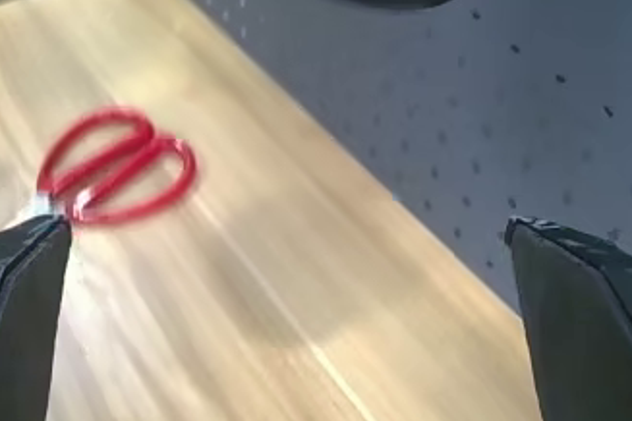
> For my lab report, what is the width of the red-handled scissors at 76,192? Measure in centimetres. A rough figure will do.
The red-handled scissors at 76,192: about 9 centimeters.
